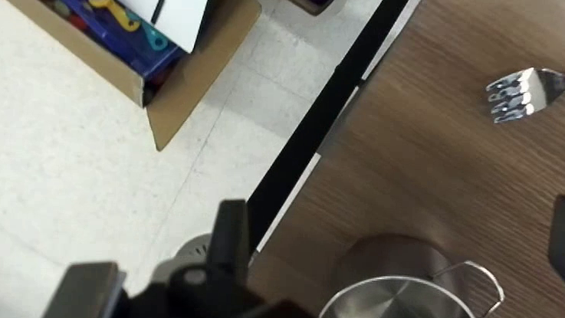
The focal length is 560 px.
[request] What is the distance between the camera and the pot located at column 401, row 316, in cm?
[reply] 29.6 cm
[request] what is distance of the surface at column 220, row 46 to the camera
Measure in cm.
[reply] 91.6 cm
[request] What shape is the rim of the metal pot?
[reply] Round, like a circle
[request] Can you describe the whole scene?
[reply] The view looks down on a brown wood-grain tabletop holding a shiny metal pot and a fork. Beyond the table's dark edge is a pale tiled floor, where an open cardboard box holds some colorful items. Dark gripper parts show at the bottom and right edges of the picture.
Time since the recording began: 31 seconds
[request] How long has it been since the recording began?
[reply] It has been 31 seconds since the recording began.
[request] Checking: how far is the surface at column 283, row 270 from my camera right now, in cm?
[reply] 37.8 cm
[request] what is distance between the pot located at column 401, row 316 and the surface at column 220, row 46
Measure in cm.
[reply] 69.5 cm
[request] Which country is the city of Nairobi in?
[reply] Nairobi is in Kenya.
